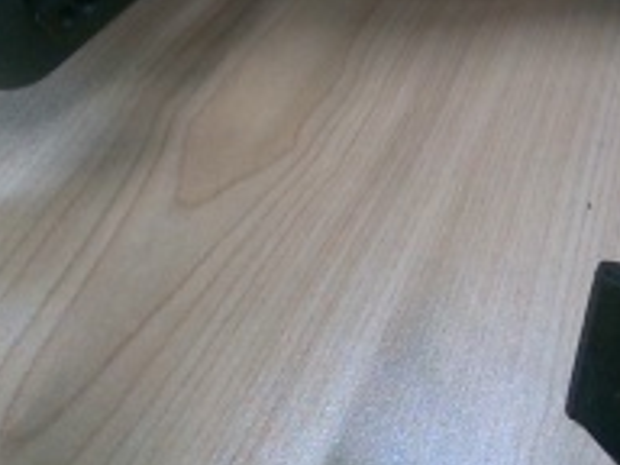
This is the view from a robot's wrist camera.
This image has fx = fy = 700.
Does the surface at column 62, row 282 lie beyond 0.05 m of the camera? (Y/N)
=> Y
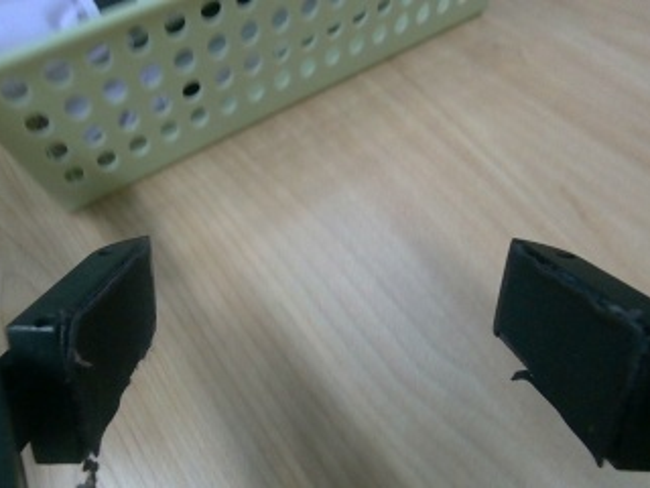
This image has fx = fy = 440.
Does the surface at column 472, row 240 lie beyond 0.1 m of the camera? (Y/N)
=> Y
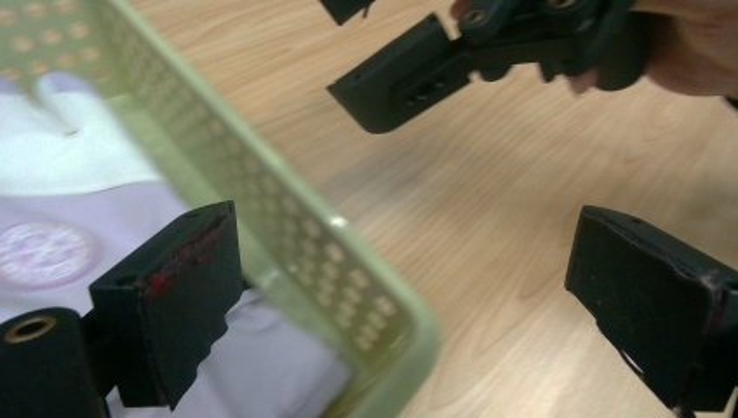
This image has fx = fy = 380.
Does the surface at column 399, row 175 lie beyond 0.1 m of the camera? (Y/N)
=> Y
